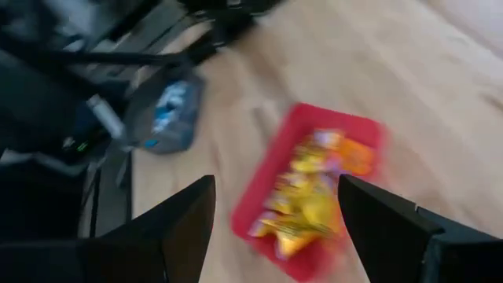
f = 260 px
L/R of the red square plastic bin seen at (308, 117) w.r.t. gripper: right
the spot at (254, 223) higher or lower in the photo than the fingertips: lower
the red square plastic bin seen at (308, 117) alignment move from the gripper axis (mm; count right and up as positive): [59, -34]
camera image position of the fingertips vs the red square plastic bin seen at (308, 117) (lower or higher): lower
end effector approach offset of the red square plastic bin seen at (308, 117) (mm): 236
